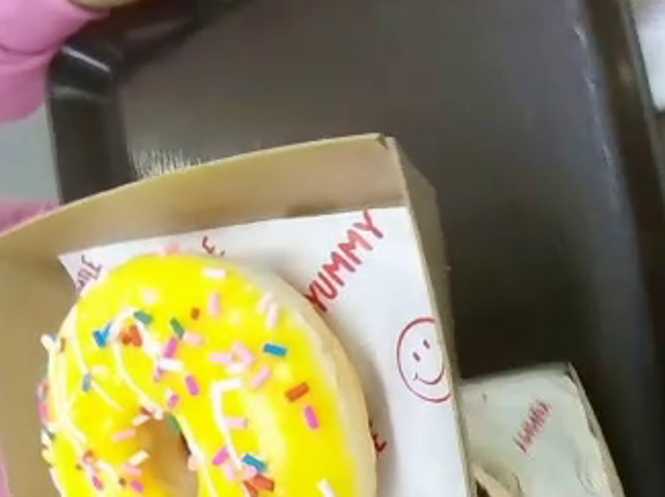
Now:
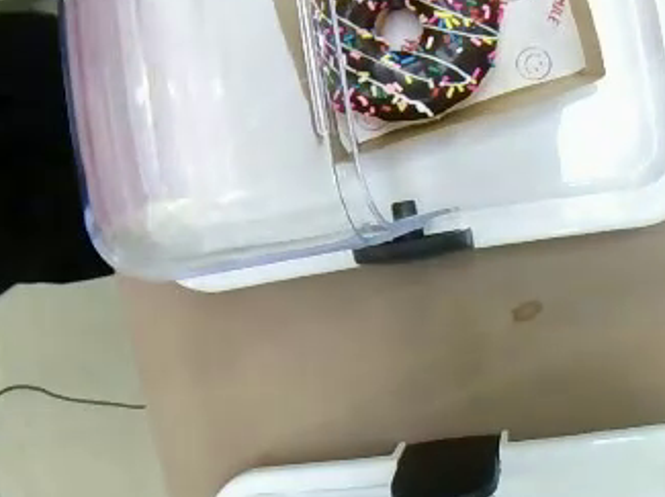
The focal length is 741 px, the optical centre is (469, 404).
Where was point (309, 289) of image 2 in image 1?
hidden
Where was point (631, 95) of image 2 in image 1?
out of view
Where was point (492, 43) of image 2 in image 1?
out of view
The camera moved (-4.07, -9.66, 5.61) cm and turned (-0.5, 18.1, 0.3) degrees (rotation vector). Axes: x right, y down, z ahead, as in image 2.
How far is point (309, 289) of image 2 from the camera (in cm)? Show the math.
Same point in image 1: hidden, so can't triangulate
Estimated depth ≈ 40.1 cm
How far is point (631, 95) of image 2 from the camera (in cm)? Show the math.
Same point in image 1: out of view, so can't triangulate
Estimated depth ≈ 34.6 cm
